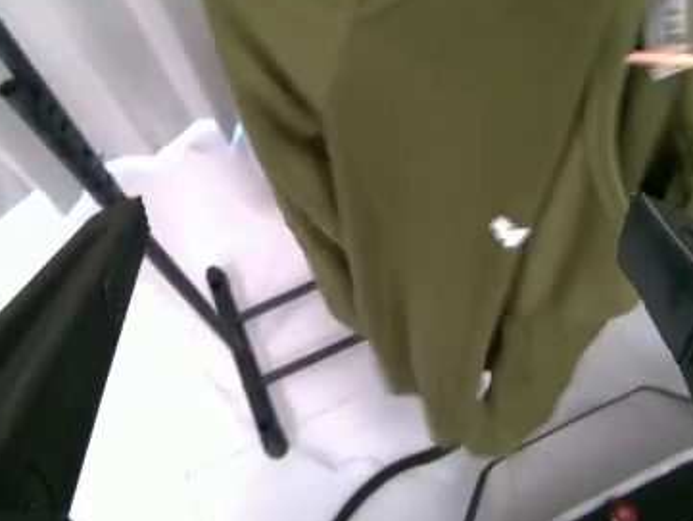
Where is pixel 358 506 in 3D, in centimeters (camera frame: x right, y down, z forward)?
(1.9, 40.8, 105.5)

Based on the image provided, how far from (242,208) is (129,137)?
0.332m

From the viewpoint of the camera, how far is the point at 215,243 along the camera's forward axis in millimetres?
1346

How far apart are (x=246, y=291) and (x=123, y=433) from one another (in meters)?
0.353

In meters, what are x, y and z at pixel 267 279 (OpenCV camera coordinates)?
(-0.161, 0.039, 1.288)

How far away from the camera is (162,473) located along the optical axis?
3.680 feet

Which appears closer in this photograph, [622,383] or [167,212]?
[622,383]

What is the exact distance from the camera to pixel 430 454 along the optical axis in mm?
1070

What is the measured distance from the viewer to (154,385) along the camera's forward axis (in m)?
1.203

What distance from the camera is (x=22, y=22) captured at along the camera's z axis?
113.1 cm

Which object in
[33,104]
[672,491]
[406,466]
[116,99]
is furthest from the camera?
[116,99]

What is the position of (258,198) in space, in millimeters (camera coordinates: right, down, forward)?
(-196, -137, 1386)

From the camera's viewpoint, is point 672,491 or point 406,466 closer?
point 672,491

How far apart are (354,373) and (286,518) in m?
0.270

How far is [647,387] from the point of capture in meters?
0.840

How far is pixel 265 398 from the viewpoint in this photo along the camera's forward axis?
1147 millimetres

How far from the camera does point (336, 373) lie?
1.166 metres

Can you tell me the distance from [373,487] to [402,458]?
0.223 ft

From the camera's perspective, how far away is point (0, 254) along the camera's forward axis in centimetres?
139.7

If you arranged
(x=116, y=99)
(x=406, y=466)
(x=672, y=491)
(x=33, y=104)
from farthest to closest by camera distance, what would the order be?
(x=116, y=99)
(x=406, y=466)
(x=672, y=491)
(x=33, y=104)

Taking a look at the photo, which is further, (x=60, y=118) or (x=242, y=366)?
(x=242, y=366)

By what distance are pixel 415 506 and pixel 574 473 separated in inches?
12.53

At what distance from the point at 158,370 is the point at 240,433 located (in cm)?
21.6
